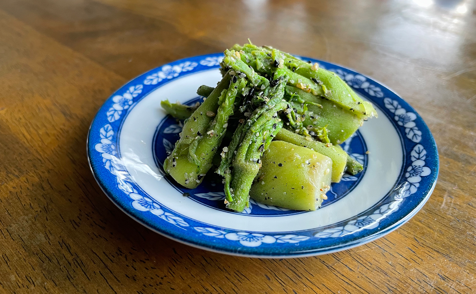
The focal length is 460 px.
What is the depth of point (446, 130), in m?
0.254
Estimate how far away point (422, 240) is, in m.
0.190
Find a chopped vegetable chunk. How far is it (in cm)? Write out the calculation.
Location: (292, 177)
Edge pixels: (256, 179), (330, 176)
Apparent size = √((330 − 256)² + (179 − 176)²) = 74 px
True size ≈ 3.1 cm
Depth = focal length × true size ÷ apparent size = 460 × 3.1 ÷ 74 = 19.3 cm
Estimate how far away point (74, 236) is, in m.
0.184
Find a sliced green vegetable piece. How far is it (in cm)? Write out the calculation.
Location: (189, 135)
Edge pixels: (176, 179), (226, 74)
Apparent size = √((226 − 176)² + (179 − 74)²) = 116 px
True size ≈ 5.2 cm
Depth = focal length × true size ÷ apparent size = 460 × 5.2 ÷ 116 = 20.6 cm
